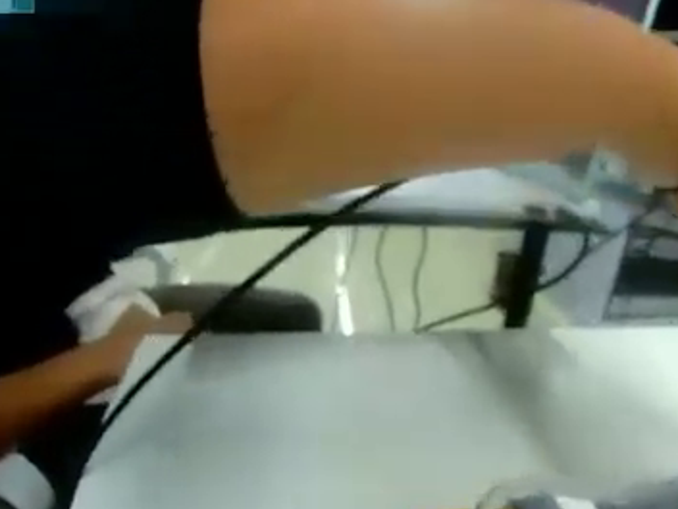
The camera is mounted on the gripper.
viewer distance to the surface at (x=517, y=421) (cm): 23.1
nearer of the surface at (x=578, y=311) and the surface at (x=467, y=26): surface at (x=467, y=26)
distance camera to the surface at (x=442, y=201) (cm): 26.5
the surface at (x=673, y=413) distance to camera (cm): 22.2
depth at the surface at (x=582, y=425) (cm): 22.3
